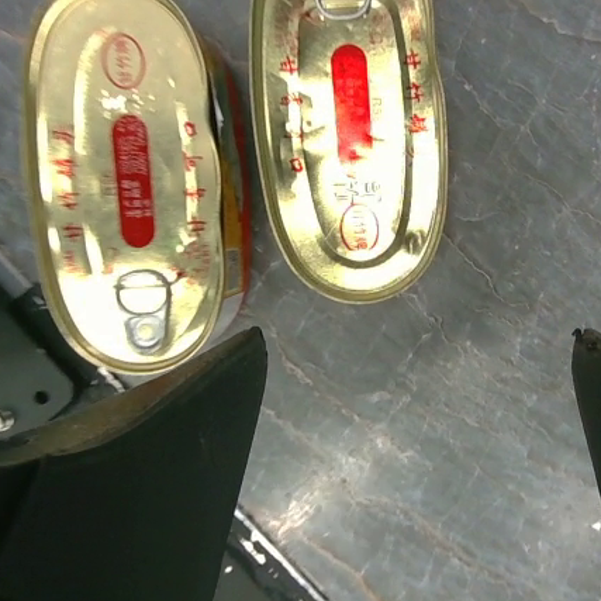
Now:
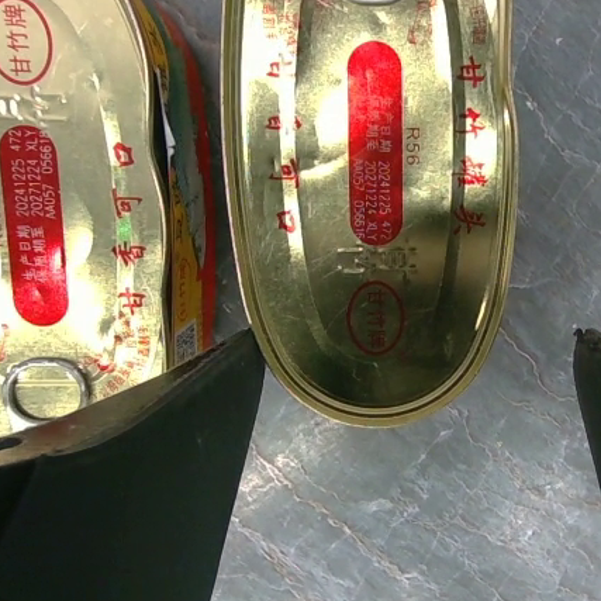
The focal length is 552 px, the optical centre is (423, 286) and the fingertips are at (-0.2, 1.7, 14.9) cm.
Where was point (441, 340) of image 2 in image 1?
[405, 240]
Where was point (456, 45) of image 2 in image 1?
[401, 42]
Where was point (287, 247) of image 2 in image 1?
[297, 182]
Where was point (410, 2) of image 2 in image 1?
[369, 17]
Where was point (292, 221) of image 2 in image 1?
[299, 165]
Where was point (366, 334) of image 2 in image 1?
[353, 239]
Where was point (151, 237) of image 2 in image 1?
[209, 182]
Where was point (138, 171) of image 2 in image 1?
[200, 139]
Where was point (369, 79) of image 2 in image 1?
[345, 69]
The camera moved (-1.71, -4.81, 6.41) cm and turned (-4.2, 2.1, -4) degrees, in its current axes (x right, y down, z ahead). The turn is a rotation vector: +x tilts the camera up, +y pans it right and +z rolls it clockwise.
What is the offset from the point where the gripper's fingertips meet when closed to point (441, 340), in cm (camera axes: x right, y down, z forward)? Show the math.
In image 1: (405, 240)
Lens distortion: small
Corrected for the turn = (405, 240) rotated by (4.2, -2.1, 4) degrees = (389, 197)
Parallax in y = 197 − 340 = -143 px
Pixels from centre = 197 − 286 = -89 px
Depth = (focal length × move down − pixels from centre × move ahead) ÷ parallax = (552 × (-4.81) − (-89) × 6.41) ÷ (-143) = (-2655.12 − (-570.49)) ÷ (-143) = -2084.63 ÷ (-143) = 14.6 cm
Right of the camera = (x − centre x) × depth ÷ focal length = (441 − 423) × 14.6 ÷ 552 = 0.5 cm
Down from the camera = (y − centre y) × depth ÷ focal length = (340 − 286) × 14.6 ÷ 552 = 1.4 cm
Offset = (right, down, depth) − fingertips = (0.5, 1.4, 14.6) − (-0.2, 1.7, 14.9) = (0.7, -0.3, -0.3) cm
Between the fingers? yes
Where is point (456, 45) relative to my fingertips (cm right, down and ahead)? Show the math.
In image 1: (401, 42)
Lens distortion: small
Corrected for the turn = (401, 42) rotated by (4.2, -2.1, 4) degrees = (399, -10)
Parallax in x = 399 − 456 = -57 px
Pixels from centre = 399 − 423 = -24 px
Depth = (focal length × move right − pixels from centre × move ahead) ÷ parallax = (552 × (-1.71) − (-24) × 6.41) ÷ (-57) = (-943.92 − (-153.84)) ÷ (-57) = -790.08 ÷ (-57) = 13.9 cm
Right of the camera = (x − centre x) × depth ÷ focal length = (456 − 423) × 13.9 ÷ 552 = 0.8 cm
Down from the camera = (y − centre y) × depth ÷ focal length = (45 − 286) × 13.9 ÷ 552 = -6.1 cm
Offset = (right, down, depth) − fingertips = (0.8, -6.1, 13.9) − (-0.2, 1.7, 14.9) = (1.0, -7.8, -1.0) cm
Between the fingers? no
